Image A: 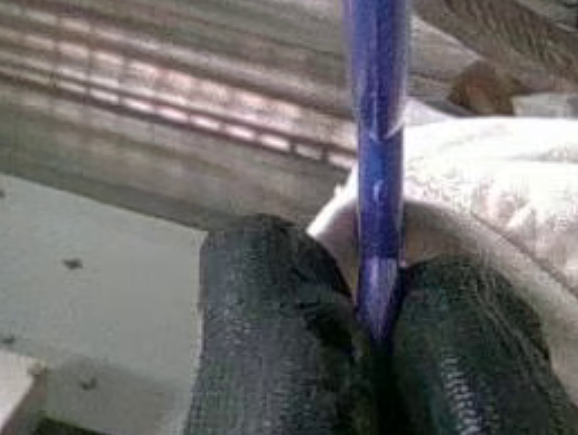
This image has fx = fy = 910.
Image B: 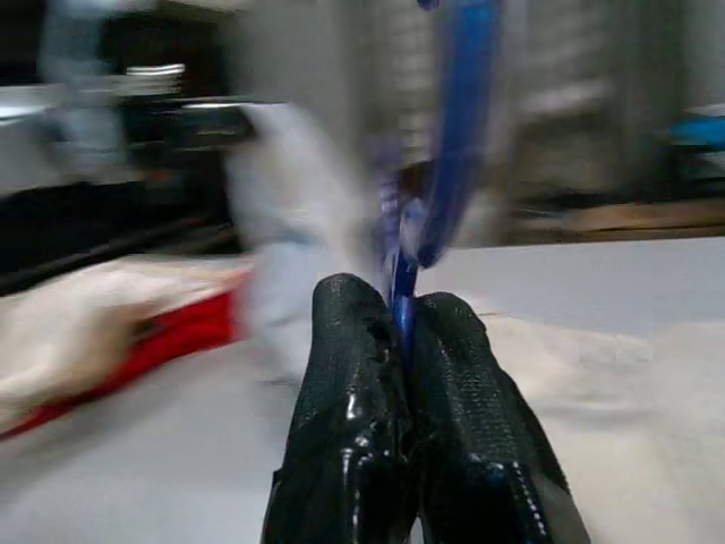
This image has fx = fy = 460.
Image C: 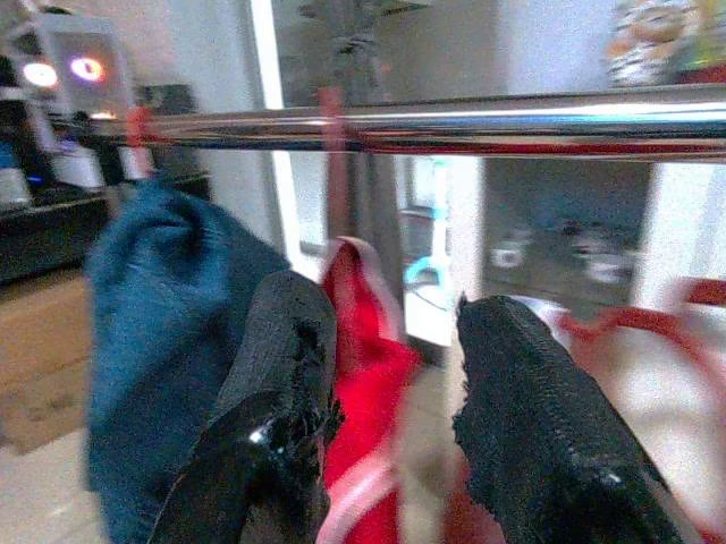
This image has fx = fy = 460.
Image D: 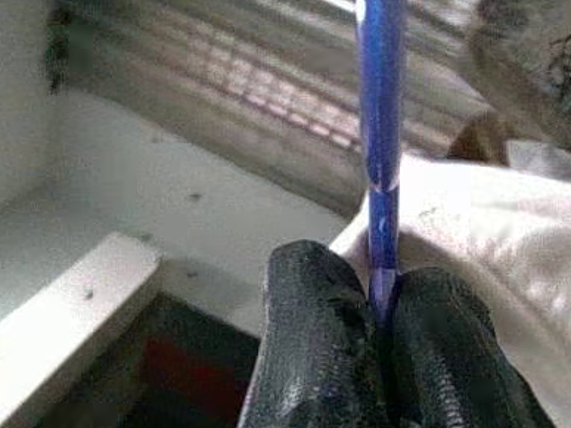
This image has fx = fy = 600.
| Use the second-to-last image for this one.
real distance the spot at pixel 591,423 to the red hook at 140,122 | 0.306 metres. |
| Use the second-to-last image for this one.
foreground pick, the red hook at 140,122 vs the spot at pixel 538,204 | The red hook at 140,122. |
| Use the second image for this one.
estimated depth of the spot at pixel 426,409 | 0.066 metres. |
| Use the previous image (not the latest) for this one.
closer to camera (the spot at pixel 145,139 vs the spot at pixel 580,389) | The spot at pixel 580,389. |
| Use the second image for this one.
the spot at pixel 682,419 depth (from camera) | 0.224 metres. |
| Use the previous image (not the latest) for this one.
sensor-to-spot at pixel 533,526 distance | 0.065 metres. |
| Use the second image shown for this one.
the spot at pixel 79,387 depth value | 0.474 metres. |
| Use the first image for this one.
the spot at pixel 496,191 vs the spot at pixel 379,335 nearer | The spot at pixel 379,335. |
